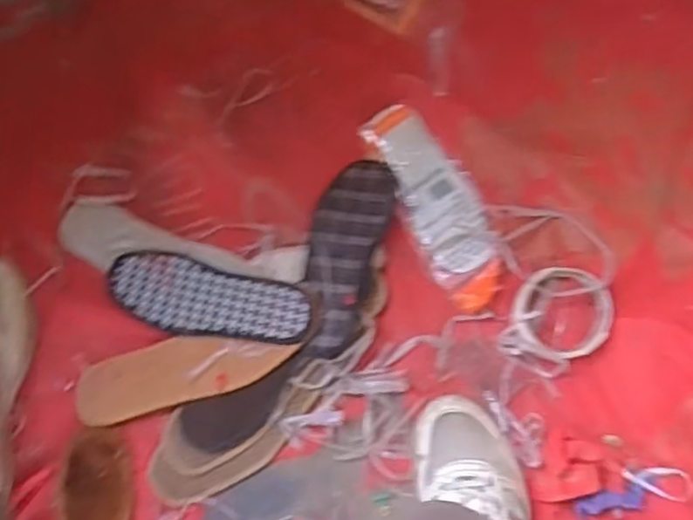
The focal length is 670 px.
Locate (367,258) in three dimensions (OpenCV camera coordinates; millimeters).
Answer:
(20, -1, 637)

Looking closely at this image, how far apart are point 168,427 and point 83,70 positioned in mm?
385

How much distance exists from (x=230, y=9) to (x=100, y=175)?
9.29 inches

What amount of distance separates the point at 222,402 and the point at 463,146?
34.9 centimetres

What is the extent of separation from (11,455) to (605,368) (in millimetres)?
556

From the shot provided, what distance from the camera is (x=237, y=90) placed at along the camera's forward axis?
695mm

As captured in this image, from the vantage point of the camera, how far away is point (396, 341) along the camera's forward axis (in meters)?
0.64

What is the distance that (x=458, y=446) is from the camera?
0.58 meters

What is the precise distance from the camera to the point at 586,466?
1.906ft

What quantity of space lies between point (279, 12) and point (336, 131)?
16.1cm

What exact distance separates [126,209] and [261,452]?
0.27 meters

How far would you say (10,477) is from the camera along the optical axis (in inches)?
23.87

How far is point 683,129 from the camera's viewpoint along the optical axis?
70.1 cm

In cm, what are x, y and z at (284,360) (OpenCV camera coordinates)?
(-5.7, 9.3, 61.8)

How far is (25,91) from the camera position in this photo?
0.69 m

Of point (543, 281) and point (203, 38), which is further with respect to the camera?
point (203, 38)

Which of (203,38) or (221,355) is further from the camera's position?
(203,38)

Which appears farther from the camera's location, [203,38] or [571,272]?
[203,38]

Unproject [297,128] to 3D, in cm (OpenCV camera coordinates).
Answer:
(-5.1, -13.6, 69.0)

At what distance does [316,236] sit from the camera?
650mm

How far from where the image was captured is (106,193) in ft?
2.20
